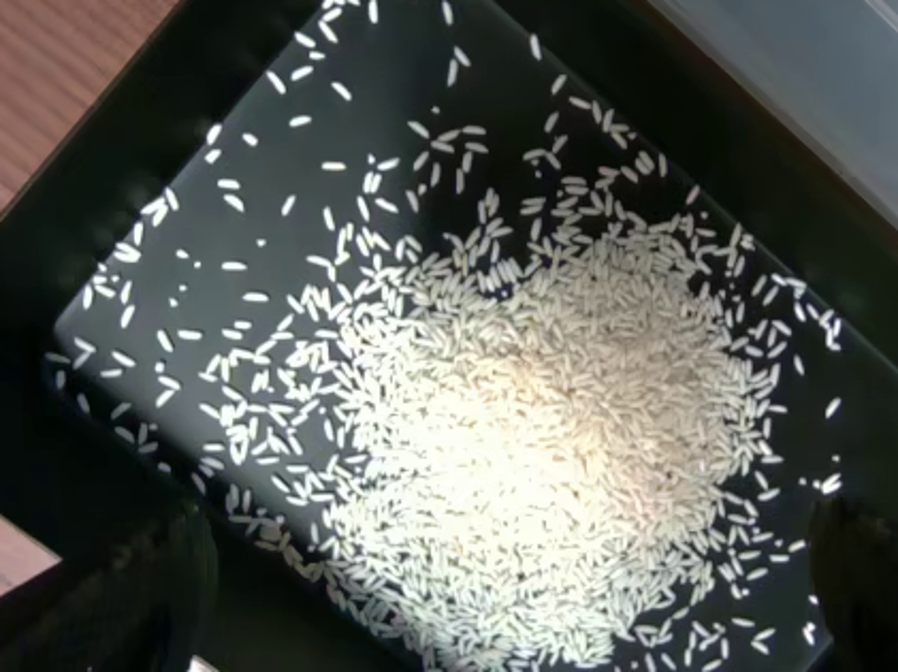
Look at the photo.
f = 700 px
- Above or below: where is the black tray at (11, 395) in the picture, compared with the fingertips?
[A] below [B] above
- [B]
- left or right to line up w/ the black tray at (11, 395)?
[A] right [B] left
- [B]
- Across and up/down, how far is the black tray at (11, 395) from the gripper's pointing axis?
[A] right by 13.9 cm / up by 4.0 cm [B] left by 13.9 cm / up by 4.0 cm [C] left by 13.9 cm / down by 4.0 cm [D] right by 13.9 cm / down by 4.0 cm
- [C]
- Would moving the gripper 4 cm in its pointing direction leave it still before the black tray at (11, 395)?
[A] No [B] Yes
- [B]
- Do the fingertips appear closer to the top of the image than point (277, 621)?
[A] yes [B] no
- [A]
